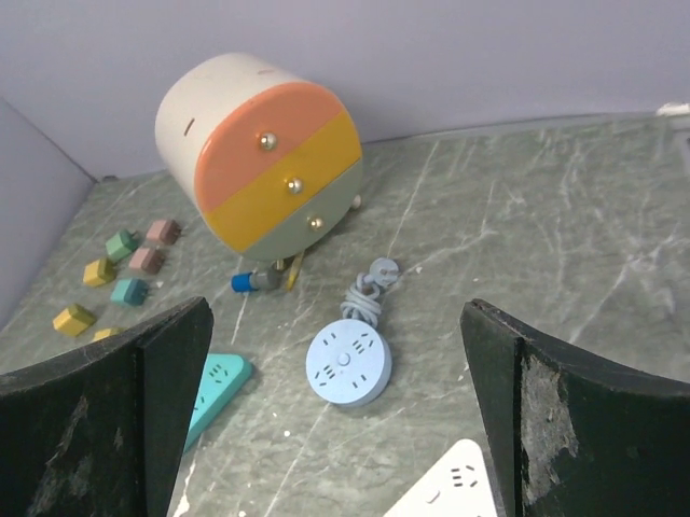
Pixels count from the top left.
The depth at the small blue-and-grey plug @ (253, 281) is 24.5 inches.
The depth at the surface at (294, 348) is 22.3 inches.
The estimated distance from the surface at (534, 238) to the small blue-and-grey plug @ (253, 281) is 15.5 inches.
